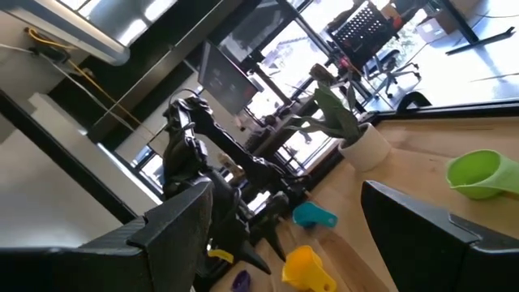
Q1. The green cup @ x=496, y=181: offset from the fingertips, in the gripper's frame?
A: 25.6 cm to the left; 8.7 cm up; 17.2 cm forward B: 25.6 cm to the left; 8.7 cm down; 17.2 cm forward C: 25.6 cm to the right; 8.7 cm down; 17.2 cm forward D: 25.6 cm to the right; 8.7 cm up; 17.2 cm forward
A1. C: 25.6 cm to the right; 8.7 cm down; 17.2 cm forward

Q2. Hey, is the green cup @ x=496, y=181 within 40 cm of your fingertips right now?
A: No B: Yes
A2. B: Yes

